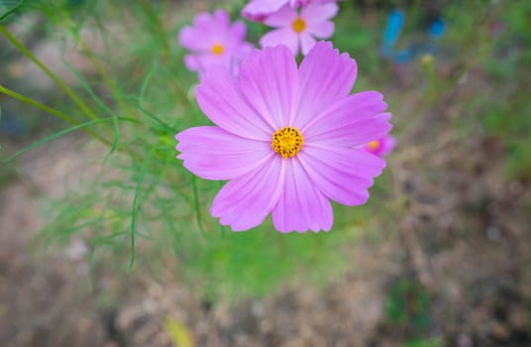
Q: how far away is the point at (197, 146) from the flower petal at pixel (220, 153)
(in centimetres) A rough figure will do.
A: 1 cm
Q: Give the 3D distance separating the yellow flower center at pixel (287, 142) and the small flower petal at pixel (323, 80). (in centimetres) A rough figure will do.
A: 3 cm
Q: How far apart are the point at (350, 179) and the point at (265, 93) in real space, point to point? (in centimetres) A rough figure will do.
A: 4 cm
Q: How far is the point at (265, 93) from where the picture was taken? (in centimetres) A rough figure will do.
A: 16 cm
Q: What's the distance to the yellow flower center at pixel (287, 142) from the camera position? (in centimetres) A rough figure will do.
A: 17 cm
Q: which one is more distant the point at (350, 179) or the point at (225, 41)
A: The point at (225, 41)
